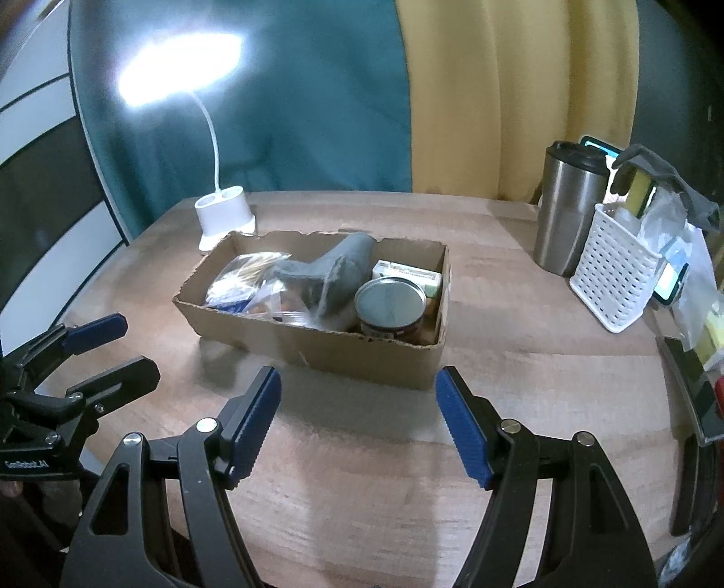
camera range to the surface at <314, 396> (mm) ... 228
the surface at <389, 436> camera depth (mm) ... 197
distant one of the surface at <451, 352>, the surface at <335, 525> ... surface at <451, 352>
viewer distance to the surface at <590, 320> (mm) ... 243
